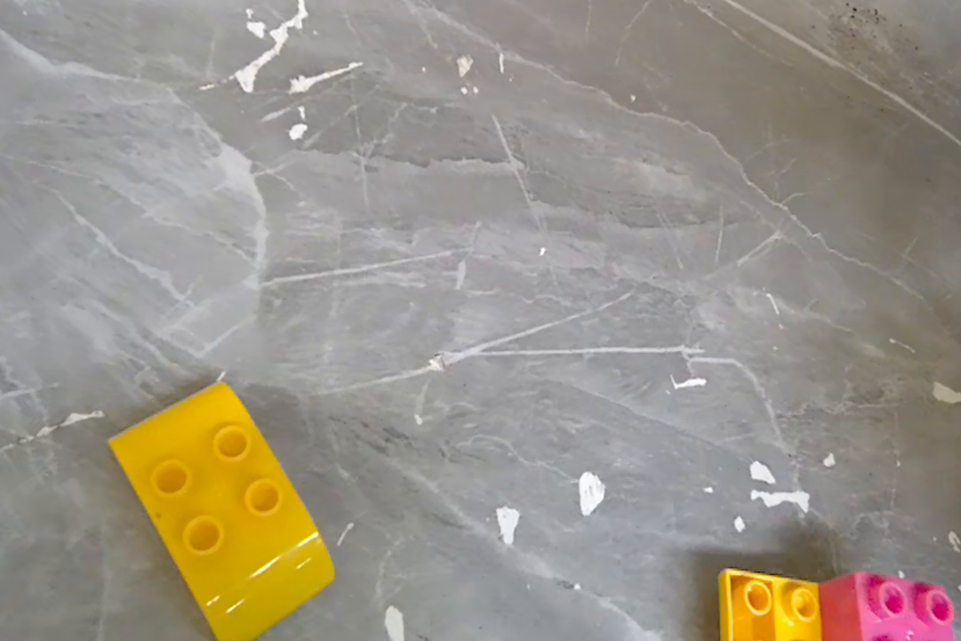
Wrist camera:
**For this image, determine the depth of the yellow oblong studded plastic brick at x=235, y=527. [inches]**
7.8 inches.

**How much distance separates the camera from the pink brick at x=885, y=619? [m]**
0.219 metres.

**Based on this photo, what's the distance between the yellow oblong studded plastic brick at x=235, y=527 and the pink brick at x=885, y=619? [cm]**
17.8 centimetres.

